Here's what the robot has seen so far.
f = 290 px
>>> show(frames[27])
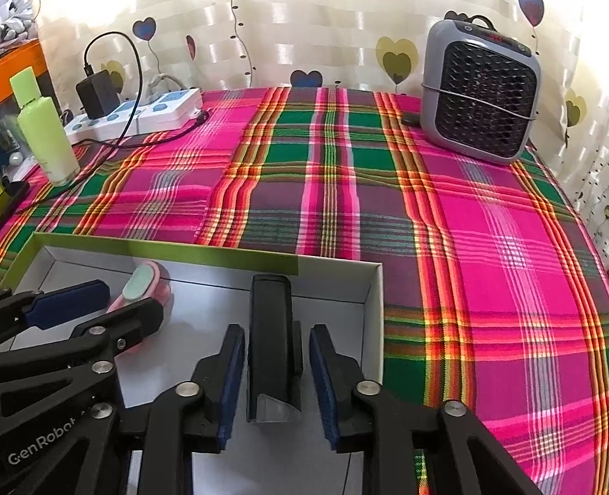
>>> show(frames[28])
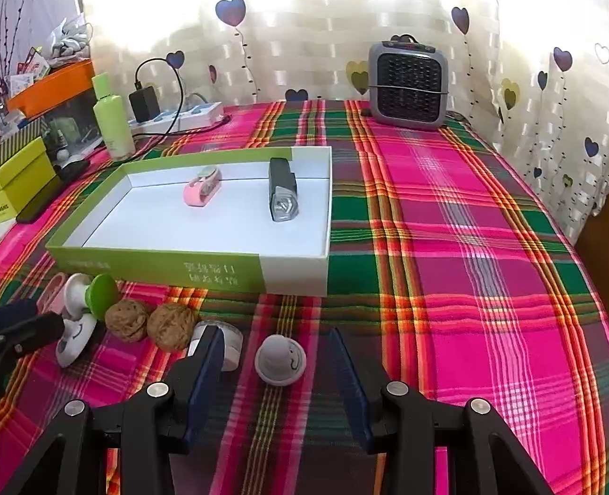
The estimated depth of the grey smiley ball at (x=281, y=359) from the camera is 13.0 cm.
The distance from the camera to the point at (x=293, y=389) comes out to 13.6 cm.
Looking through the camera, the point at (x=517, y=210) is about 23.9 cm away.
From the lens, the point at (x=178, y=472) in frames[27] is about 4.2 cm away.
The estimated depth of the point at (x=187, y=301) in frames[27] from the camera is 15.0 cm.
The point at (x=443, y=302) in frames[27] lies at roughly 14.8 cm from the camera.
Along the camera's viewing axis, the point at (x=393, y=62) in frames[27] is 34.7 cm out.
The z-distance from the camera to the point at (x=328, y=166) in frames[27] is 22.7 cm.
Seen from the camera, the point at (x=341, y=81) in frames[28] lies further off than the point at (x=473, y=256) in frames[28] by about 33.2 cm.
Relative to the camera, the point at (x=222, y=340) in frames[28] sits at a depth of 10.8 cm.
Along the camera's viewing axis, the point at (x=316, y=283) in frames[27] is 13.9 cm out.
